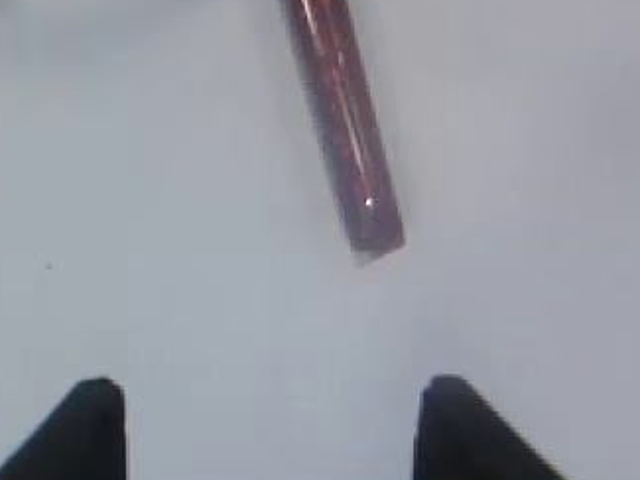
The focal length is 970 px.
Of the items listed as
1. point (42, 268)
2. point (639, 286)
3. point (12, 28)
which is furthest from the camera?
point (639, 286)

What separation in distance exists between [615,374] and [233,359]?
0.11m

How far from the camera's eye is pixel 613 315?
0.27 m

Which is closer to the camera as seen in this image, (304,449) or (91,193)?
(91,193)

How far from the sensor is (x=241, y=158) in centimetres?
23.8

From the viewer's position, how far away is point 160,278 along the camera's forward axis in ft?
0.81

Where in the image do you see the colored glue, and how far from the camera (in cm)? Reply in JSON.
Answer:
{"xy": [314, 26], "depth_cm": 22.0}

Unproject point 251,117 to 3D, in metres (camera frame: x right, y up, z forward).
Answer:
(-0.017, 0.030, 0.234)

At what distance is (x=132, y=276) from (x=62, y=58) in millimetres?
59

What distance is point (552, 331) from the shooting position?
0.885 feet

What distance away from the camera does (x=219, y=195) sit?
0.792ft

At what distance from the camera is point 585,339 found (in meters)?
0.27

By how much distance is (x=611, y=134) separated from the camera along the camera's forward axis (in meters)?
0.25

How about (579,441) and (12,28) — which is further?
(579,441)

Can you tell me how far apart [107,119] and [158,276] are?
0.143ft

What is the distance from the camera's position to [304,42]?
223 millimetres

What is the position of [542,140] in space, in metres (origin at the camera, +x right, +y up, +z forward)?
(0.056, 0.025, 0.247)

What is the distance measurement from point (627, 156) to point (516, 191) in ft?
0.10
